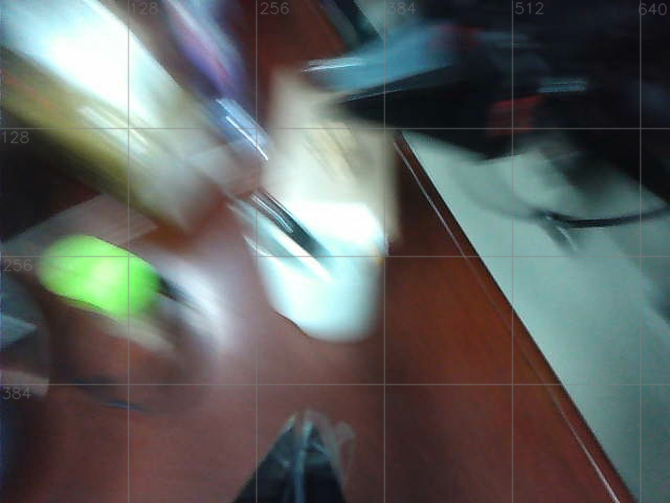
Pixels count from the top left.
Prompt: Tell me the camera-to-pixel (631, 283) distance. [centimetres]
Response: 130.4 cm.

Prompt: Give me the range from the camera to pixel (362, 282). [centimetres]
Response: 35.9 cm.

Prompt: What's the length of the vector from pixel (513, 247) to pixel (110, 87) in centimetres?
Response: 118.6 cm.

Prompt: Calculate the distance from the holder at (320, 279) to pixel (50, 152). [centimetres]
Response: 35.9 cm.

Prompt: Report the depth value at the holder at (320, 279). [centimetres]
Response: 35.7 cm.

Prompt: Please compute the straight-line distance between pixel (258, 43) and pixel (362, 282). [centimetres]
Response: 47.1 cm.

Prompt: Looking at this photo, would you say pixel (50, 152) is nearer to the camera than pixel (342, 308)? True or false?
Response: False.

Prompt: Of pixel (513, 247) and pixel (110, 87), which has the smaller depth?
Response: Pixel (110, 87).

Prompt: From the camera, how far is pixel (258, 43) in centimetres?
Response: 67.8 cm.

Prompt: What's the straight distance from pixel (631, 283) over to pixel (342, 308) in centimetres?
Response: 120.9 cm.

